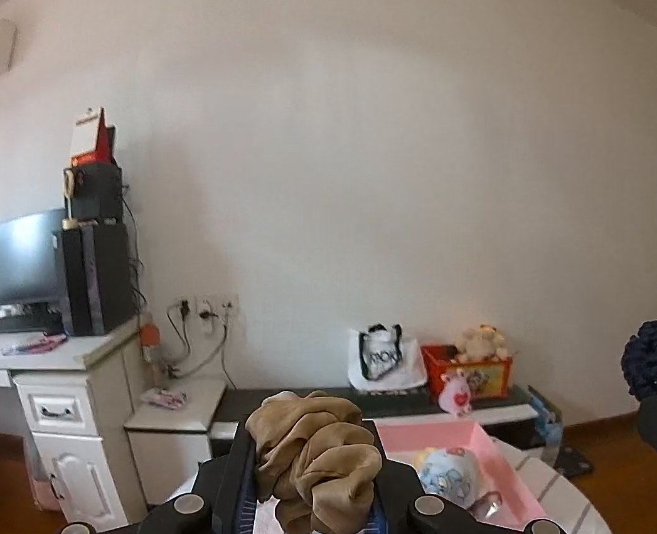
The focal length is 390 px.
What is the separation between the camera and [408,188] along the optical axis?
1.441 meters

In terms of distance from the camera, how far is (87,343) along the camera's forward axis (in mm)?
985

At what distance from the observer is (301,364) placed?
57.45 inches

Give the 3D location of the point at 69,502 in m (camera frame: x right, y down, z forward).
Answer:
(-0.889, 0.779, 0.913)

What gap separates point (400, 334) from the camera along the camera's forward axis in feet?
4.397

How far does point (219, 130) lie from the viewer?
1380 mm

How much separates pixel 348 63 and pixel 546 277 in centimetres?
120.6

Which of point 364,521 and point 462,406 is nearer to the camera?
point 364,521

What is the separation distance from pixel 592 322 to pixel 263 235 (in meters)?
1.566

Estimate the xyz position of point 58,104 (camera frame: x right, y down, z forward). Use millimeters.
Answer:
(-1175, -800, 1317)

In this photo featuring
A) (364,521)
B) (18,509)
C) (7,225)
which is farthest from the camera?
(7,225)

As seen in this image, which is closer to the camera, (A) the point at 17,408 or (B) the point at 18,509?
(B) the point at 18,509

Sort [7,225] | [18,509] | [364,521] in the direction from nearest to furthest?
[364,521] < [18,509] < [7,225]

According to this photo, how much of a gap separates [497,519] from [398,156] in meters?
1.315

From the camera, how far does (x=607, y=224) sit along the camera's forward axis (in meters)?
1.505

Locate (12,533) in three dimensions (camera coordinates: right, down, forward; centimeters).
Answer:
(-116.8, 93.0, 78.9)

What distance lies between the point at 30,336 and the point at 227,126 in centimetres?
106.6

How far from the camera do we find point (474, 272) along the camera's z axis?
58.27 inches

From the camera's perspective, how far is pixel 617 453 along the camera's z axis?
1.335 m

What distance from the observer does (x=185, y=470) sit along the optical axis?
1.072 m

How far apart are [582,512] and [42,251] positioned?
172.2cm

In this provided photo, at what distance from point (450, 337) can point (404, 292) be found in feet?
0.898
